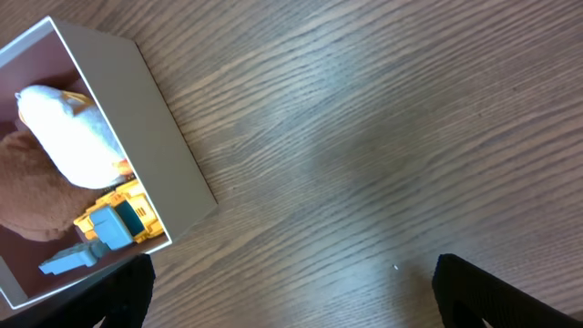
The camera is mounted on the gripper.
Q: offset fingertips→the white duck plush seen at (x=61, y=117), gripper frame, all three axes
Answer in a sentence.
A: Getting the fingertips onto the white duck plush seen at (x=61, y=117) requires moving 201 millimeters to the left, 1 millimeter up and 177 millimeters forward.
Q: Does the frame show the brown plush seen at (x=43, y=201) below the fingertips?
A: No.
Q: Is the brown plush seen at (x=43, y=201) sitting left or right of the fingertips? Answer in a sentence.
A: To center on the brown plush seen at (x=43, y=201), the arm must translate left.
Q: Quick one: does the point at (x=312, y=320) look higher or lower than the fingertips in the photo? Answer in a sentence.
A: In the photo, the point at (x=312, y=320) appears lower than the fingertips.
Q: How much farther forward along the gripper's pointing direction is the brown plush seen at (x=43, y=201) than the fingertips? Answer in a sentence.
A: Looking down the gripper's axis, the fingertips are behind the brown plush seen at (x=43, y=201) by 156 millimeters.
